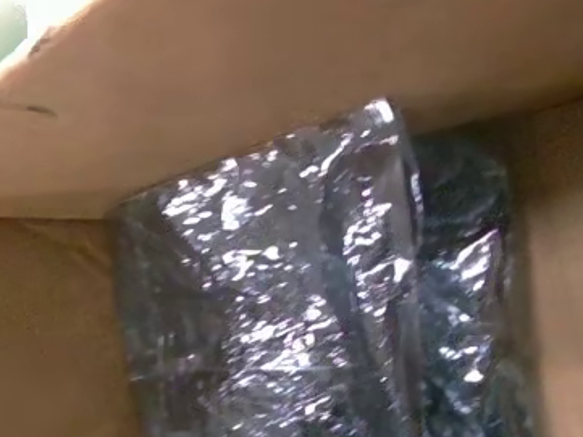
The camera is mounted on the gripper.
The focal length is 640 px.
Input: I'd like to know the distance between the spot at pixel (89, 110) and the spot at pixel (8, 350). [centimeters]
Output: 12.9 cm.
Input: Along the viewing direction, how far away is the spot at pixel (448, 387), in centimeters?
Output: 20.7 cm.
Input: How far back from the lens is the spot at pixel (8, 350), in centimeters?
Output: 24.5 cm.
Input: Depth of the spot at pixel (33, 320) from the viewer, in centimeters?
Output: 25.6 cm.
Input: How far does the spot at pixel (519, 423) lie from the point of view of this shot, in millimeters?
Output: 210 mm.
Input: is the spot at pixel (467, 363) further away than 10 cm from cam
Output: Yep.
